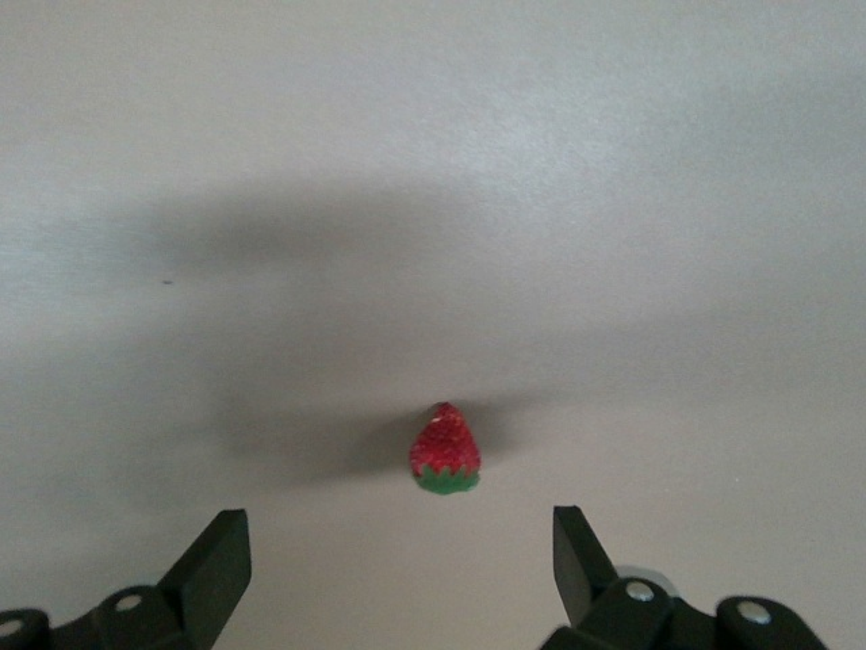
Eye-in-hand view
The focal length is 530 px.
The side-to-side move that centers the gripper on the small red strawberry is 0.014 m right.
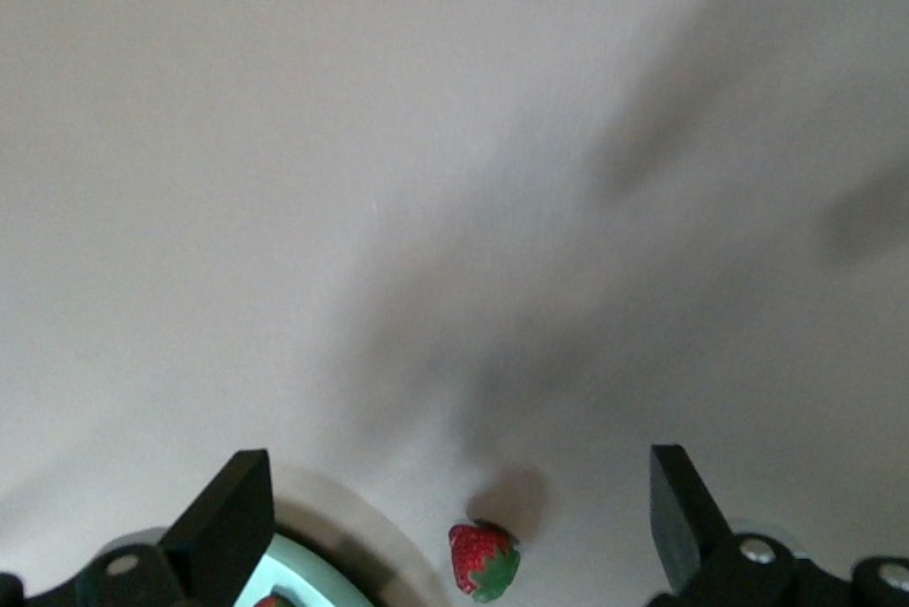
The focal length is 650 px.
The side-to-side move that centers the gripper on the pale mint-green plate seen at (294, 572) is 0.103 m left.
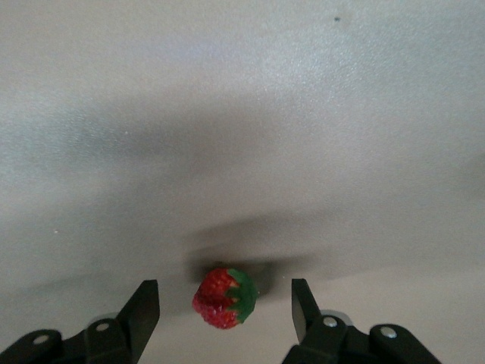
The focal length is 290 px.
The side-to-side move that centers the gripper on the small red strawberry is 0.001 m right.
